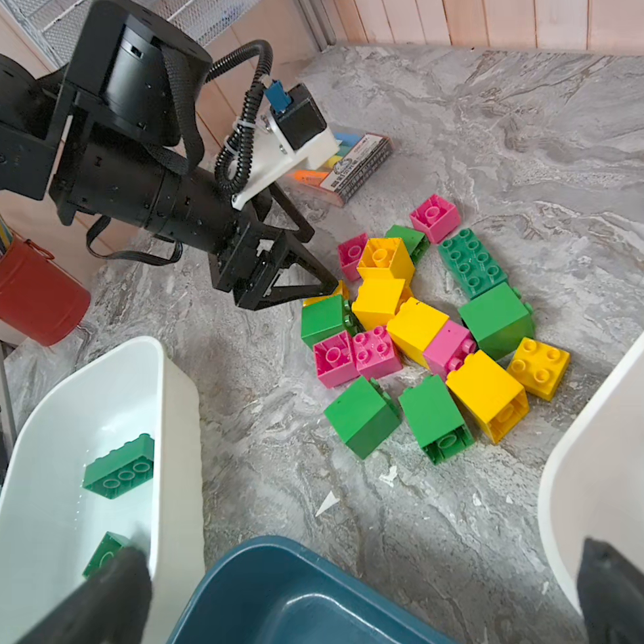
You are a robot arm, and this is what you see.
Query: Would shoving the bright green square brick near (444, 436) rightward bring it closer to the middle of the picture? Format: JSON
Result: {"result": "no"}
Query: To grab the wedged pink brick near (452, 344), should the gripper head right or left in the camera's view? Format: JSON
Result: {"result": "right"}
